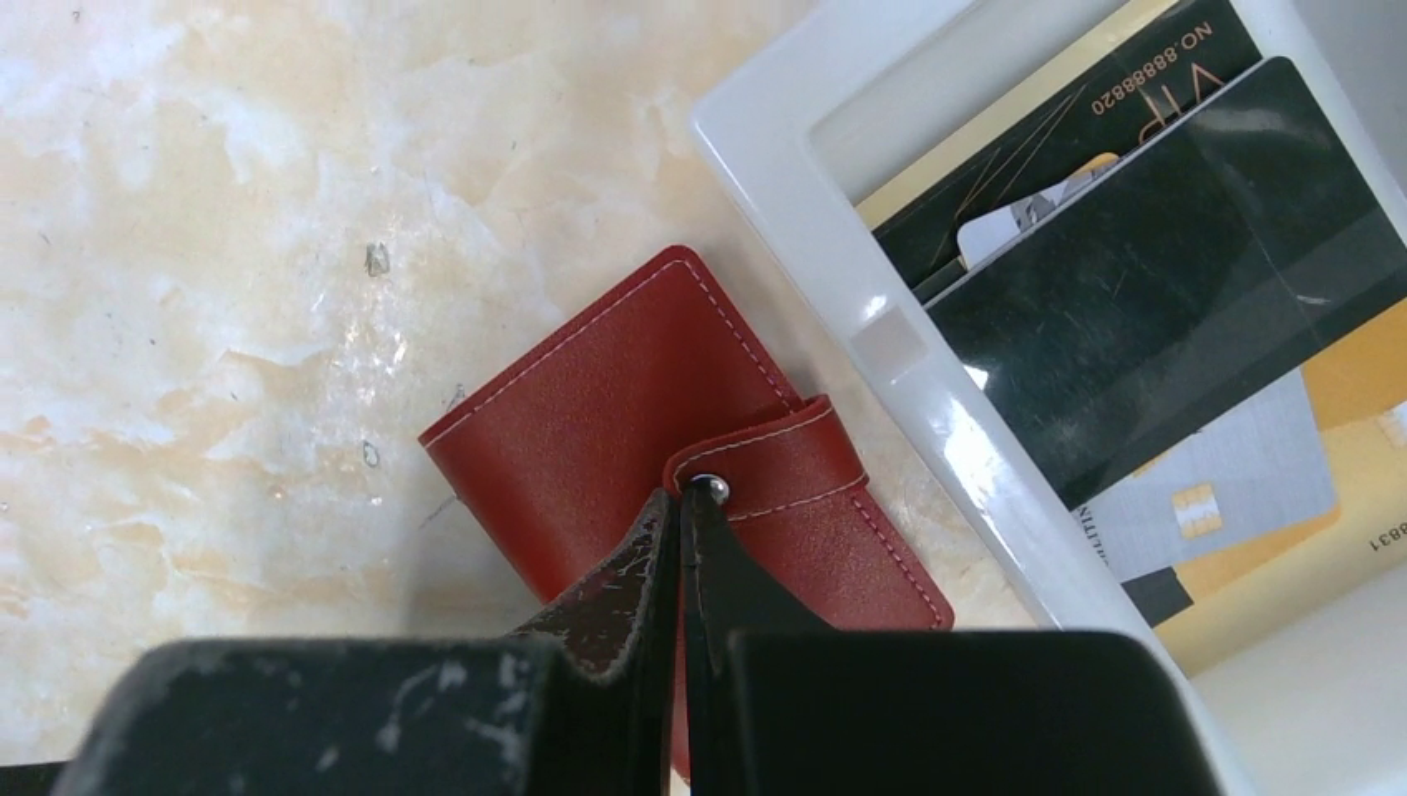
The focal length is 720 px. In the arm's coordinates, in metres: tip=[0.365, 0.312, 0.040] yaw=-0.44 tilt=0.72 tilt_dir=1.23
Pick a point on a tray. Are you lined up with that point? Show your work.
Tray: pixel (797, 150)
Where the gripper would land if it went straight down: (693, 475)
Gap right in the picture ≈ 0.018 m
Gap up in the picture ≈ 0.060 m
Picture right, in the arm's axes = (cos(yaw), sin(yaw)) = (cos(-0.44), sin(-0.44)) = (0.905, -0.426)
Picture up, in the arm's axes = (-sin(yaw), cos(yaw)) = (0.426, 0.905)
Move = gap right × picture right + gap up × picture up = 0.018 × (0.905, -0.426) + 0.060 × (0.426, 0.905) = (0.042, 0.047) m
New position = tip + move = (0.365, 0.312) + (0.042, 0.047) = (0.407, 0.359) m
Distance to move = √(0.042² + 0.047²) = 0.063 m
Lined up (within 0.02 m)? 0.063 ≥ 0.02, so no
